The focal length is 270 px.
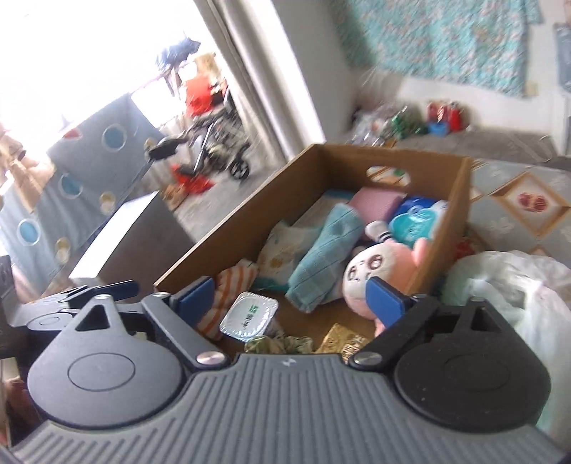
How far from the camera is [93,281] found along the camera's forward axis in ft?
3.088

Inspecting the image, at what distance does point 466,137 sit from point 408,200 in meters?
1.524

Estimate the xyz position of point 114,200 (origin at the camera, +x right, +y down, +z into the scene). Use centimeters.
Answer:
(-163.9, -21.6, 208.1)

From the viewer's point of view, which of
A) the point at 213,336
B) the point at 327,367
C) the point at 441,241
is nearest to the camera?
the point at 327,367

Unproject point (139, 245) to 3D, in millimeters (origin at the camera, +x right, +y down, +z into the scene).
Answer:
(-766, 109, 1193)

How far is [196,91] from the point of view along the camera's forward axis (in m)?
2.258

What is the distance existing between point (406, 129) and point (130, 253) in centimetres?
185.2

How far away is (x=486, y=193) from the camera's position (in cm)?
41.6

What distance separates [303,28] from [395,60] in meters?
0.628

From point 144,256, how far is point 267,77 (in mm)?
1318

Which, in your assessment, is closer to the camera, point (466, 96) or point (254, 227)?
point (254, 227)

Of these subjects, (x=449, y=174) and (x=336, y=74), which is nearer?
(x=449, y=174)

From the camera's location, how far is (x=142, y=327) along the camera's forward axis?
7.5 centimetres

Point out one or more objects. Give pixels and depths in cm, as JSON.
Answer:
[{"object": "pink plush toy", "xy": [378, 268], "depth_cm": 27.1}, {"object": "orange striped sock", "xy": [236, 278], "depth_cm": 38.2}, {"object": "teal checked cloth", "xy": [327, 250], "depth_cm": 35.7}, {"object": "white sealed cup", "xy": [250, 316], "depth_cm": 30.9}, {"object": "white plastic bag", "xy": [507, 286], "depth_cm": 18.8}, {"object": "cardboard box", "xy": [460, 200], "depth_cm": 29.0}]

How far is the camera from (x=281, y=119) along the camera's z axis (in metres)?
1.696

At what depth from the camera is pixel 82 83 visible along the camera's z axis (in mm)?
1725

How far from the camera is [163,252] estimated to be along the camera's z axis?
1331mm

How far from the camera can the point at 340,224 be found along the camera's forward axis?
0.390 m
